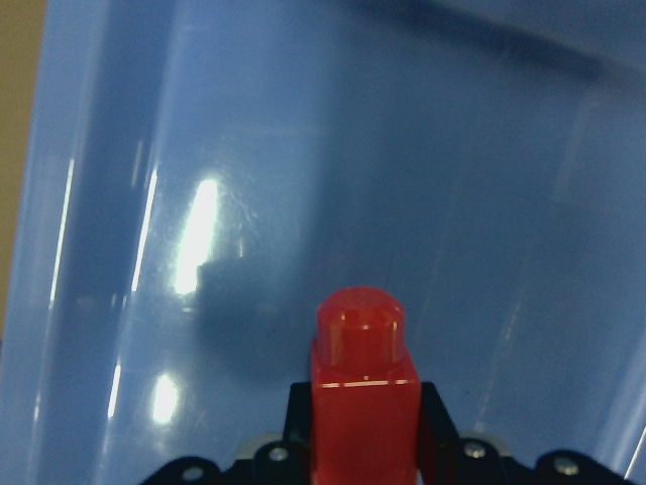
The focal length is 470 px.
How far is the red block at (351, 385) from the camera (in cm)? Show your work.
True size: about 3.2 cm
Edge pixels: (312, 385), (420, 385)
Size in pixels = 420 - 312 = 108 px
Depth = focal length * true size / size in pixels = 470 * 3.2 / 108 = 13.9 cm
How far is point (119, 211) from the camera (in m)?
0.151
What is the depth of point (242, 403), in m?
0.179
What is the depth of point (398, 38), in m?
0.157
